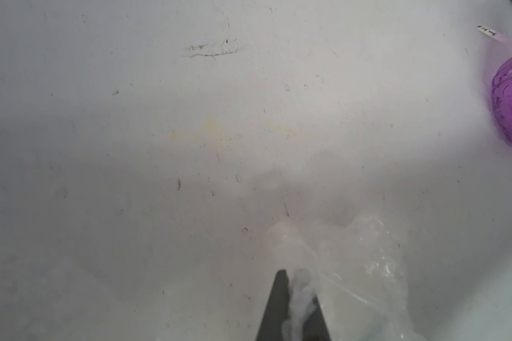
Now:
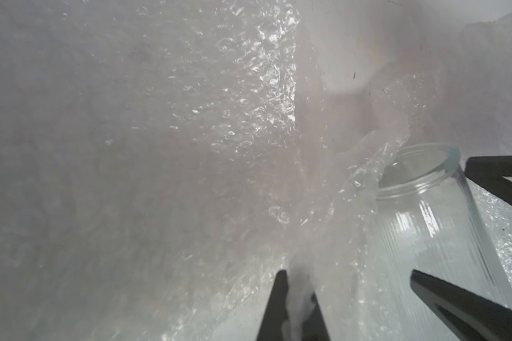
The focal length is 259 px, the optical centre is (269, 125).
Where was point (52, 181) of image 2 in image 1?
out of view
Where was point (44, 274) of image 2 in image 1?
out of view
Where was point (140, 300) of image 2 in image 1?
out of view
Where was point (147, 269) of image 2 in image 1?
out of view
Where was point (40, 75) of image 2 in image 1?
out of view
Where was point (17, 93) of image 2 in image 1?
out of view
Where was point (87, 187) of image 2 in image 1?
out of view
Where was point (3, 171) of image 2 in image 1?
out of view
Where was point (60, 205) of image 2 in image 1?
out of view
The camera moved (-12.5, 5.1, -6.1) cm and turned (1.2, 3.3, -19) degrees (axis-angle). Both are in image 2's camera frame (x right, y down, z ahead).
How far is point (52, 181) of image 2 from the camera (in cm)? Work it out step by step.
Same point in image 1: out of view, so can't triangulate
Depth by eye ≈ 10.9 cm
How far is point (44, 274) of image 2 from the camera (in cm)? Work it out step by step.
Same point in image 1: out of view, so can't triangulate
Depth by eye ≈ 10.6 cm
